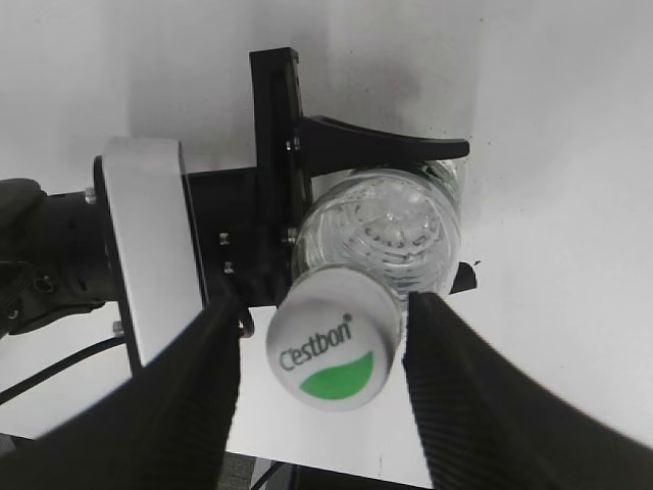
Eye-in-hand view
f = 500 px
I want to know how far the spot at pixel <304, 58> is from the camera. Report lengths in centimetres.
27.4 centimetres, roughly.
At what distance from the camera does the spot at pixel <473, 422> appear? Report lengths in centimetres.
I'd say 7.4 centimetres.
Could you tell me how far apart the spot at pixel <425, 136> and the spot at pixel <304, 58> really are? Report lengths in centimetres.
roughly 7.8 centimetres
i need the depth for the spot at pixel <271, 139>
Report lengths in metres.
Roughly 0.211 metres from the viewpoint.
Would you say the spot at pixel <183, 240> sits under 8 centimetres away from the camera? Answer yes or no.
No.
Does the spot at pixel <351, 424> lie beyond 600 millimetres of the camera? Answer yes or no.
No.
